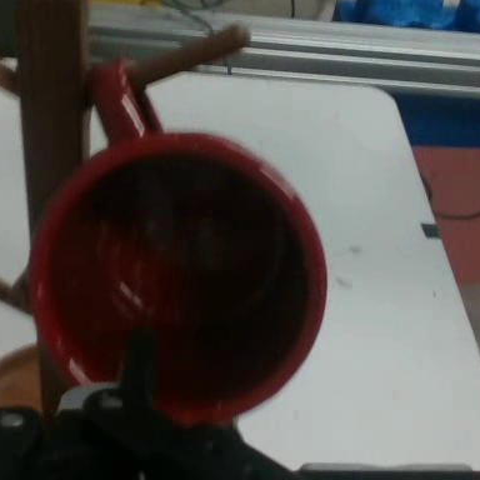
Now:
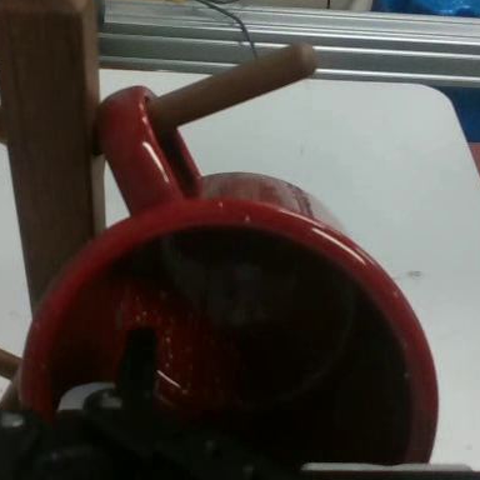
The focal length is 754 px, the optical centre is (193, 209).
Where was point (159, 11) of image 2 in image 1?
[135, 15]
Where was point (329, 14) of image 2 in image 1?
[288, 21]
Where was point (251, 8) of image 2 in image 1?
[220, 15]
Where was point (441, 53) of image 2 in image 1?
[392, 60]
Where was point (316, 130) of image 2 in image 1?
[275, 123]
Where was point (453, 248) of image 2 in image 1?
[390, 225]
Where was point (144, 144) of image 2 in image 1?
[123, 98]
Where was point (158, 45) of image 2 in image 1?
[133, 46]
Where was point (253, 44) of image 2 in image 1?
hidden
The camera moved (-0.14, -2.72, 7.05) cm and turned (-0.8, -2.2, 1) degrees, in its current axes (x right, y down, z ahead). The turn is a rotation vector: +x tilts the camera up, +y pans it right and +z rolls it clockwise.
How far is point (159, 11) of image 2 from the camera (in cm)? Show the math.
Same point in image 1: (135, 15)
Lens distortion: small
Corrected for the turn = (135, 15) rotated by (0.8, 2.2, -1) degrees = (160, 5)
Parallax in y = 5 - 11 = -6 px, too small to triangulate
Depth by eye: about 89.0 cm
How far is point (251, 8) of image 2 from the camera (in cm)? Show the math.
Same point in image 1: (220, 15)
Lens distortion: small
Corrected for the turn = (220, 15) rotated by (0.8, 2.2, -1) degrees = (246, 3)
Parallax in x = 246 - 251 = -5 px, too small to triangulate
Depth by eye: about 90.3 cm
